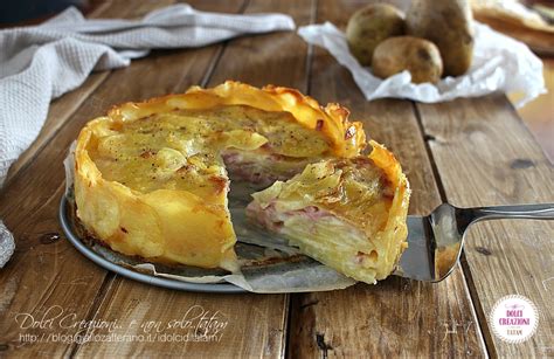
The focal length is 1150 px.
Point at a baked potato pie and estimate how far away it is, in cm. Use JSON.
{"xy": [256, 146], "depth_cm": 88.2}
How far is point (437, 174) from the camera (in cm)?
97.5
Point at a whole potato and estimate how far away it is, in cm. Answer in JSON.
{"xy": [408, 59], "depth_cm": 113.8}
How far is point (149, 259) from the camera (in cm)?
80.1
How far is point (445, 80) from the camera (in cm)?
116.1
